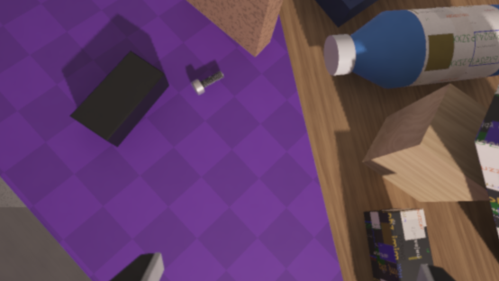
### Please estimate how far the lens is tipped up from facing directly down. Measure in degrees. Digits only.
12

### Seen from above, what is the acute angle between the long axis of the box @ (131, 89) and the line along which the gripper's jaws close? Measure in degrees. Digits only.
60

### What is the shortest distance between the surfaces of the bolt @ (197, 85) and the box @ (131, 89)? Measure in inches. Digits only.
0.6

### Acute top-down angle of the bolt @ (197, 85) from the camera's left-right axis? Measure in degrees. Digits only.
33

